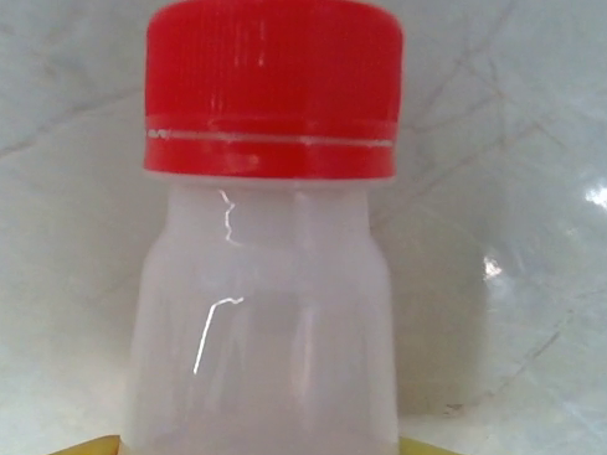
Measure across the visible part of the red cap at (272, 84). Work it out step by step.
True size: about 3.6 cm
Edge pixels: (147, 81), (400, 89)
Apparent size = sqrt((400 - 147)^2 + (89 - 81)^2) = 253 px
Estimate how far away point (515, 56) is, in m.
0.074
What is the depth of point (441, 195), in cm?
8.4
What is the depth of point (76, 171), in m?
0.094
